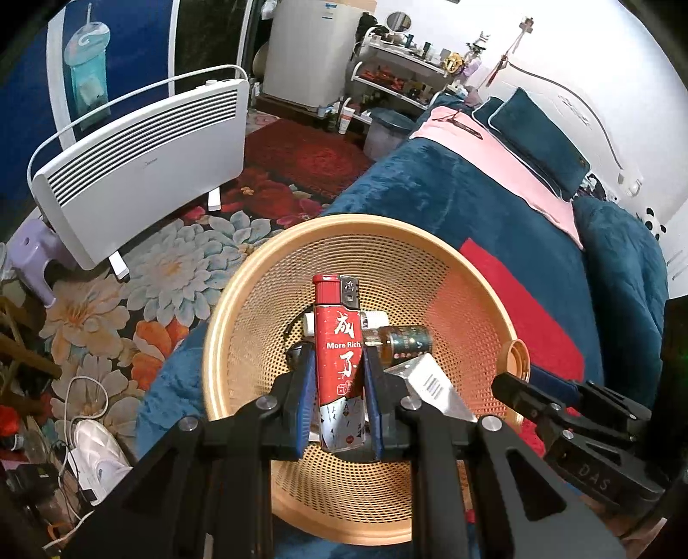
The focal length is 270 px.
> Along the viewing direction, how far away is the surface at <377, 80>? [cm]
119.0 centimetres
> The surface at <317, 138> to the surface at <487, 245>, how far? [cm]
129.0 centimetres
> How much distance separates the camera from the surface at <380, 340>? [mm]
245 millimetres
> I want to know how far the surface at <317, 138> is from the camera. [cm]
139.0 centimetres
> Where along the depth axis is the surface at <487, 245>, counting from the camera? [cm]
47.9 centimetres
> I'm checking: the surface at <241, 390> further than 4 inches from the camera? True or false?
true
